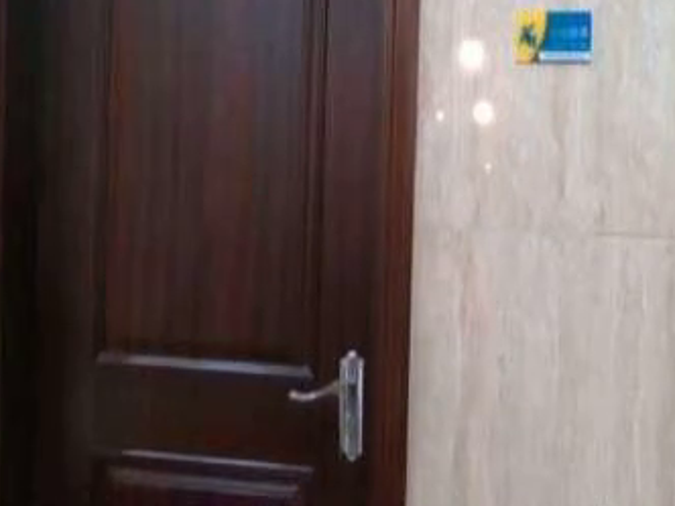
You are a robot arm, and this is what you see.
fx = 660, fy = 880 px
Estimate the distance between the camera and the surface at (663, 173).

approx. 102.3 centimeters

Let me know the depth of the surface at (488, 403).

approx. 104.5 centimeters

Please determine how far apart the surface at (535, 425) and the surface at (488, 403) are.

approx. 8.1 centimeters

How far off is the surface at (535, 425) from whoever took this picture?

approx. 103.1 centimeters

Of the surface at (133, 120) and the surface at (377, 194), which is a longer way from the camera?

the surface at (133, 120)

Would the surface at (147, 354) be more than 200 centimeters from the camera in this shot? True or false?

false

